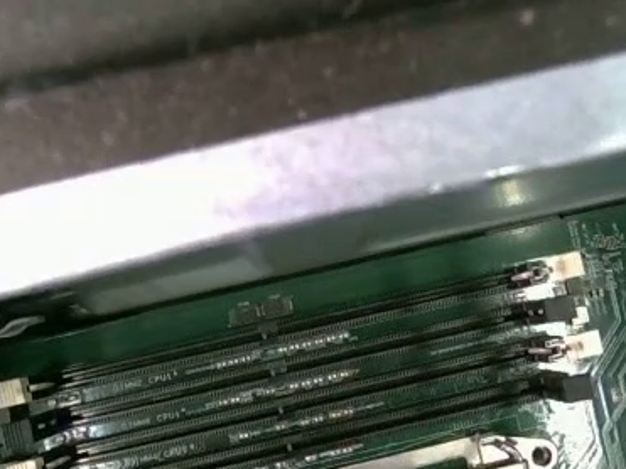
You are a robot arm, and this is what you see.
Work out how far pixel x=110, y=432 is from the camera's viewpoint. Tell me briefly.
Answer:
Depth: 0.177 m.
Work out how far pixel x=117, y=309 is from the camera's viewpoint. Tell me briefly.
Answer:
Depth: 0.187 m.
Work out how far pixel x=515, y=316 is from the camera's viewpoint. Tell me briefly.
Answer:
Depth: 0.180 m.
Work out how far pixel x=142, y=392 is from the camera's viewpoint. Tell me briefly.
Answer:
Depth: 0.178 m.
